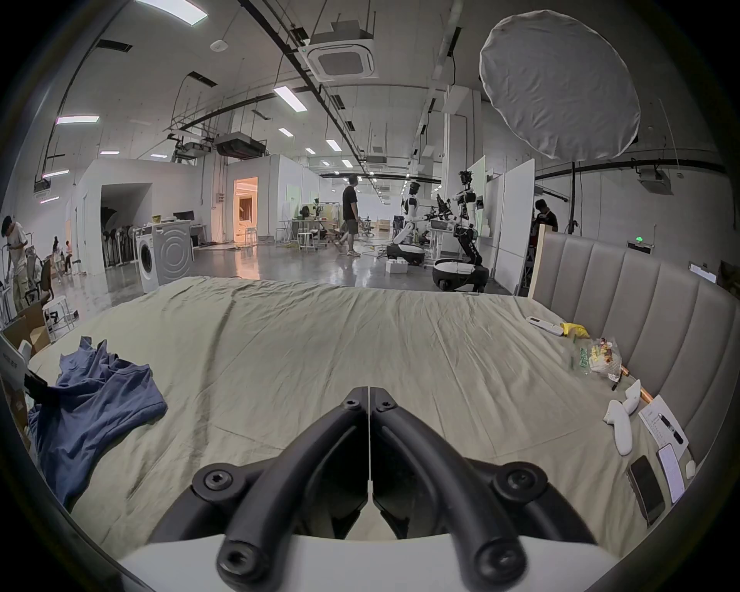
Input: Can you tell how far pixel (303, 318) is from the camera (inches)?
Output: 25.2 inches
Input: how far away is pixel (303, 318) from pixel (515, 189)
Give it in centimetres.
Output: 314.8 centimetres
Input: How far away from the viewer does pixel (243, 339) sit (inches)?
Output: 19.2 inches
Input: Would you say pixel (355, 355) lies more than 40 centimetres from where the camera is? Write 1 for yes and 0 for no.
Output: 1
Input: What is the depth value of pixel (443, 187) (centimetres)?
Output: 529.3 centimetres
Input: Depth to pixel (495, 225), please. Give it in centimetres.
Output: 310.6 centimetres
